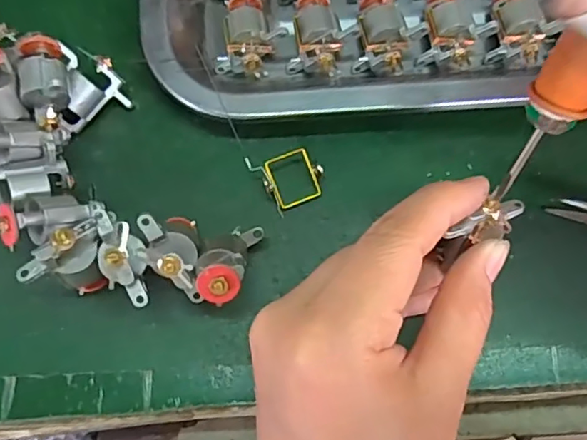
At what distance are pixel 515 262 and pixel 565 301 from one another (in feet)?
0.079

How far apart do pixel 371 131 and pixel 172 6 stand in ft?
0.348

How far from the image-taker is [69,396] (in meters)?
0.205

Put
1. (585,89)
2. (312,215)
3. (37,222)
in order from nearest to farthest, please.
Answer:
(585,89) < (37,222) < (312,215)

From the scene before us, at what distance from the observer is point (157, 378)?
0.205 metres

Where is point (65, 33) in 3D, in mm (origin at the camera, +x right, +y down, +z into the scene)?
(-97, -79, 251)

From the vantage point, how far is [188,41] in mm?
259

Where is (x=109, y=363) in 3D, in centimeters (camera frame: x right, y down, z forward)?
(-6.7, 5.2, 20.8)

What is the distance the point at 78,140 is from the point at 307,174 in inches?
3.70

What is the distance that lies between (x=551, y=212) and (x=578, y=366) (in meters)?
0.061

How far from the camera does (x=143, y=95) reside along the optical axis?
24.5cm

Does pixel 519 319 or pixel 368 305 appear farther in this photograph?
pixel 519 319

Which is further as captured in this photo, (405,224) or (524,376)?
(524,376)

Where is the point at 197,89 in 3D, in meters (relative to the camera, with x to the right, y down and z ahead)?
(-0.037, -0.051, 0.224)

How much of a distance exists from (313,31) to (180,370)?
14.2cm

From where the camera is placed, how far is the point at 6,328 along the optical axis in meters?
0.213

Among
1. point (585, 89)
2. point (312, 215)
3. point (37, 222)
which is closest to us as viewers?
point (585, 89)

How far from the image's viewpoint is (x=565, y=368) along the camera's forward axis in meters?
0.201

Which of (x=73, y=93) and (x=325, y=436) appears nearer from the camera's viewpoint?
(x=325, y=436)

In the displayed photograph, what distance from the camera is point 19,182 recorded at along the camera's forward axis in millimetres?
203

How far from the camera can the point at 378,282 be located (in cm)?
14.7

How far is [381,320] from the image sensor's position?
146mm

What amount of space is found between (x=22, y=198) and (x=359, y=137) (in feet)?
0.421
